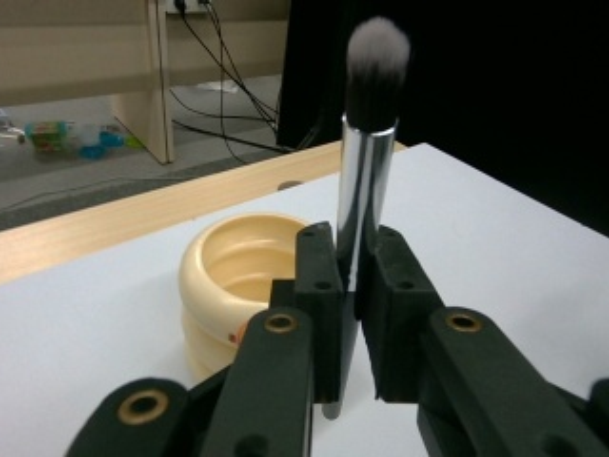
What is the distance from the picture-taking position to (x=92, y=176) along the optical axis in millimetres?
1636

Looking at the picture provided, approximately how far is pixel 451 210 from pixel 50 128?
174.6 centimetres

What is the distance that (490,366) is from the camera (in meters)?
0.057

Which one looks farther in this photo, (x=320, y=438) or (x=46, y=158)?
(x=46, y=158)

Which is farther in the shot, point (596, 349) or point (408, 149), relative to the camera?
point (408, 149)

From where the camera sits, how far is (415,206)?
493 millimetres

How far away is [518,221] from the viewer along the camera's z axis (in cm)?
49.2

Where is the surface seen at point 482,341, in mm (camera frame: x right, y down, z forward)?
(27, 17, 63)

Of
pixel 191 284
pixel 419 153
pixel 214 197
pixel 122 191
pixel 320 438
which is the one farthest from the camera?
pixel 122 191

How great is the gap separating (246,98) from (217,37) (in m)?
0.898

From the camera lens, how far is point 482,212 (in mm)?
498

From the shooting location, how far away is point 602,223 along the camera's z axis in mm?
884

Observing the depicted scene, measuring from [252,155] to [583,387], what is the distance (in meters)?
1.731

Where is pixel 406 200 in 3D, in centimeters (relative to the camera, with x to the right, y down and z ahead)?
(12.4, -3.4, 50.1)

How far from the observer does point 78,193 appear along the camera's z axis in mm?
1537

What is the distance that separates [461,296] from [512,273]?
76 millimetres

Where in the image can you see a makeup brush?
(366, 172)

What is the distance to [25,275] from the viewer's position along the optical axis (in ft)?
1.190
